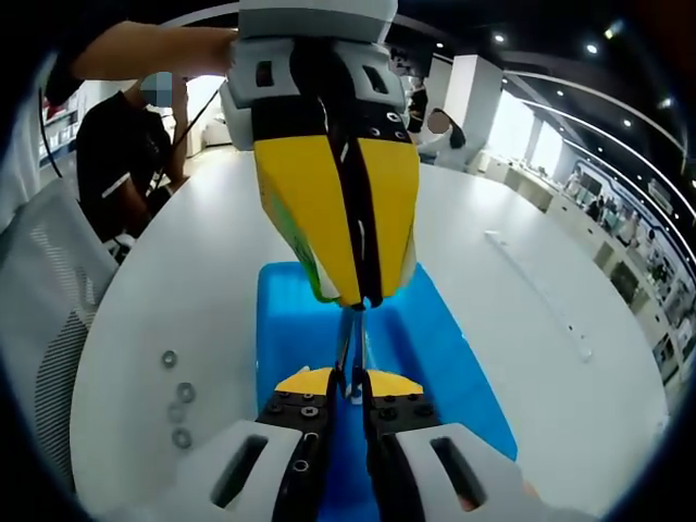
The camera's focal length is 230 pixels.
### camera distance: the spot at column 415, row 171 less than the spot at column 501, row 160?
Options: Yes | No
Yes

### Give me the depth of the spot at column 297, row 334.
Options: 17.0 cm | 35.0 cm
17.0 cm

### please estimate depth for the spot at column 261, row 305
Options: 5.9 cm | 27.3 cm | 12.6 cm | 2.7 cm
12.6 cm

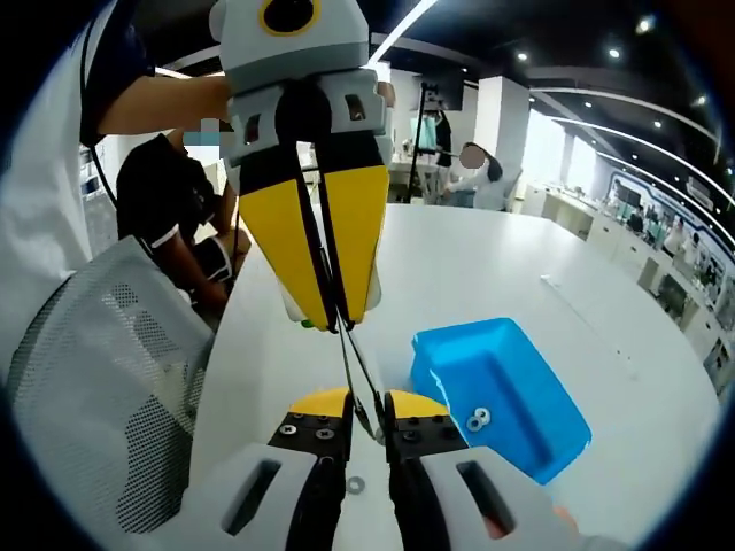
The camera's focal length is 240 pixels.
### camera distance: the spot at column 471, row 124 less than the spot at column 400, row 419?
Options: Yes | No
No

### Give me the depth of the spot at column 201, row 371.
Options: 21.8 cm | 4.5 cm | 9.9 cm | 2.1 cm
21.8 cm

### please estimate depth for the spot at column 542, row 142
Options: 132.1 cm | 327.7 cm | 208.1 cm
327.7 cm

